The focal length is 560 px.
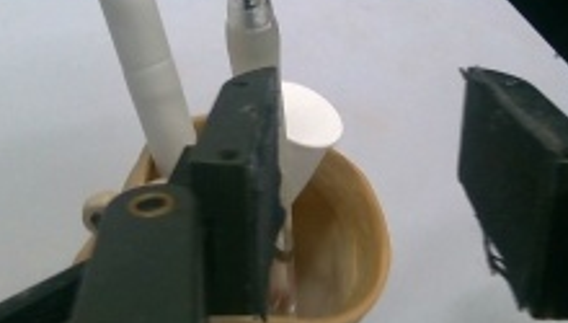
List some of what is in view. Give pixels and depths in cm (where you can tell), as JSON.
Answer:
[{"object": "white rolled-paper cone", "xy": [311, 133], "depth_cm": 15.5}, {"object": "white marker", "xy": [143, 60], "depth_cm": 13.8}, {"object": "clear-tipped pen", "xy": [251, 21]}]

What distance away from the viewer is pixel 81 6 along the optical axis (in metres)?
0.286

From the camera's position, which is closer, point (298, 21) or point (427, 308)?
point (427, 308)

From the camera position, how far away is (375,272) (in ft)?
0.541

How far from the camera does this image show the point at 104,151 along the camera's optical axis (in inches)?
9.60

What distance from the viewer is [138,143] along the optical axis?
252mm

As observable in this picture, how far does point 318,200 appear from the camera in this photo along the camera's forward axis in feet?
0.629

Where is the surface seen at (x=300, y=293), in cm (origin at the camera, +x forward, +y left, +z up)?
(20.2, -0.6, -4.6)

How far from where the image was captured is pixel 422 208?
296 mm

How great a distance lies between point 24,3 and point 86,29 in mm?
31

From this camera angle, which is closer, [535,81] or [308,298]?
[308,298]

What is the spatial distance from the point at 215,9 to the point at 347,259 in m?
0.197

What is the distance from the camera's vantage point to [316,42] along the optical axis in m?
0.343

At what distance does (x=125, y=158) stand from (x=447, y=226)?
16.5 cm

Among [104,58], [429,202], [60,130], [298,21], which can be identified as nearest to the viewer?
[60,130]

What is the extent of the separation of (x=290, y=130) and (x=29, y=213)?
12.0 centimetres

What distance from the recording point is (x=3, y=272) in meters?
0.202

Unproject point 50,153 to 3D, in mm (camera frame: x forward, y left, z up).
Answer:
(233, 94, 4)
